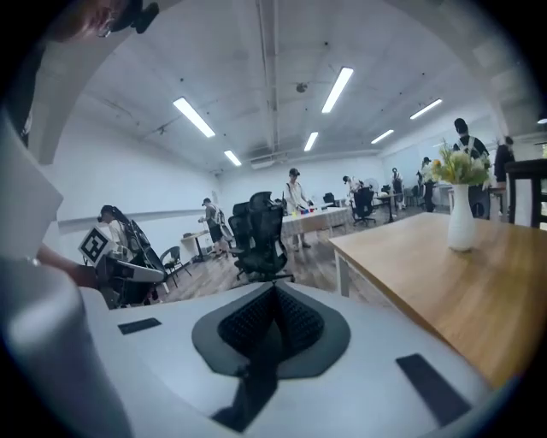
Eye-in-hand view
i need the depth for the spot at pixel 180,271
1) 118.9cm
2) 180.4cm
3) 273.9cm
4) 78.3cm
3
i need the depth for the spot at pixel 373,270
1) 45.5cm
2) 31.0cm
2
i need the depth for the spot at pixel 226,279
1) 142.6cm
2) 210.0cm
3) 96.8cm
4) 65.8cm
2
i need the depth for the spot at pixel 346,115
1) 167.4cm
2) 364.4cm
2
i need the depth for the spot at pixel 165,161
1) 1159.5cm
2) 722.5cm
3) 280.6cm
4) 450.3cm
3
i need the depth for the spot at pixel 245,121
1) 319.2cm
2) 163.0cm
1
